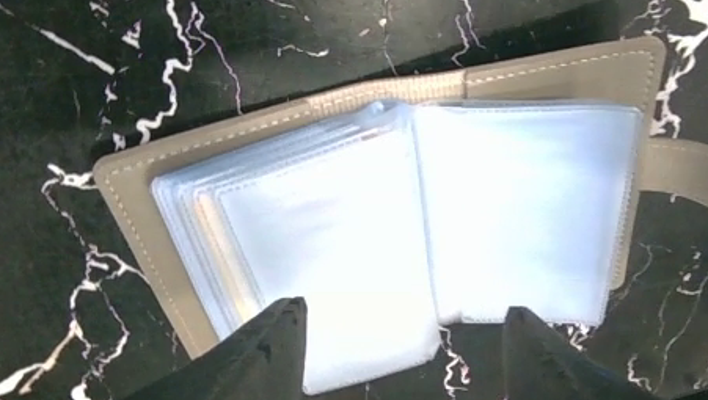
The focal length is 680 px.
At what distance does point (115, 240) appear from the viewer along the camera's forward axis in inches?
7.87

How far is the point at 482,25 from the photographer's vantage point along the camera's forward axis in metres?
0.187

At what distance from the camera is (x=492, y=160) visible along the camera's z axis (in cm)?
19.6

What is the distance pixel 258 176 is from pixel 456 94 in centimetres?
5.9

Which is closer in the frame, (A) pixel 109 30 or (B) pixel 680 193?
(A) pixel 109 30

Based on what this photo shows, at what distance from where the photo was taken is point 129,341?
0.741 ft

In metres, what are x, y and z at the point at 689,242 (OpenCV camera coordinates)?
(0.143, 0.018, 0.277)

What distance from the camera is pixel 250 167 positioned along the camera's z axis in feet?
0.588

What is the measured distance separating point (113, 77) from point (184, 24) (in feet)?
0.071

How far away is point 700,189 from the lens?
0.838 ft

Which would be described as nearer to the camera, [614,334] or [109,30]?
[109,30]

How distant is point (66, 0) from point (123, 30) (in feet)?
0.042

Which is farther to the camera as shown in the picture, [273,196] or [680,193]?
[680,193]

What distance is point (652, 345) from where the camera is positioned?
1.065 ft

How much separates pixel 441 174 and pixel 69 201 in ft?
0.334

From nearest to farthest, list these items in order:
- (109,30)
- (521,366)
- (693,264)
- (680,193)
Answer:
(521,366), (109,30), (680,193), (693,264)

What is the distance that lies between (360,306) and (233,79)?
0.083 m

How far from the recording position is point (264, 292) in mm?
204

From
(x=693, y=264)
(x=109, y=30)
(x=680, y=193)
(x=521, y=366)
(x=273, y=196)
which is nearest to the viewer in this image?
(x=521, y=366)

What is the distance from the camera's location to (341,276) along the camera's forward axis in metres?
0.208

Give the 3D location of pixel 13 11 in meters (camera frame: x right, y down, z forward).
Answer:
(-0.073, -0.041, 0.155)

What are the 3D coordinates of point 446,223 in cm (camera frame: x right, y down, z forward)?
(2.9, 0.7, 20.8)
